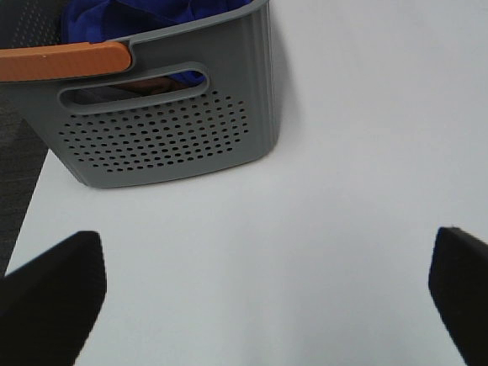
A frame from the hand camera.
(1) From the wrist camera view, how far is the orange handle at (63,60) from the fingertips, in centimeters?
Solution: It measures 25.1cm.
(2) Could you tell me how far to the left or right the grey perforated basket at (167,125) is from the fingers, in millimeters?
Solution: Looks like 87mm left.
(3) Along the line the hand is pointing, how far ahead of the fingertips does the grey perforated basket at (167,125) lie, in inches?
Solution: The grey perforated basket at (167,125): 10.3in.
